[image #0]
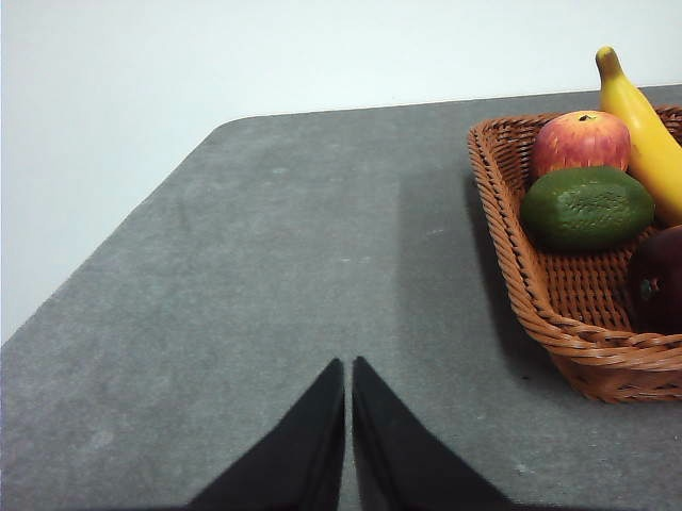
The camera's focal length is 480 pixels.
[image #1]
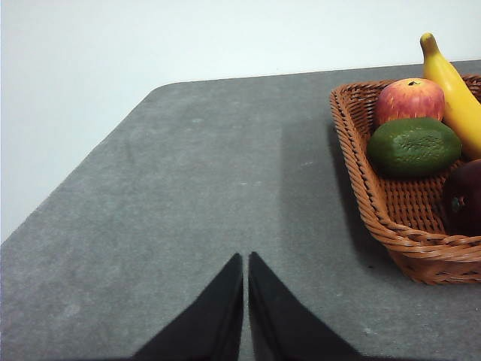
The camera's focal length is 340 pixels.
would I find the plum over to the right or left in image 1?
Right.
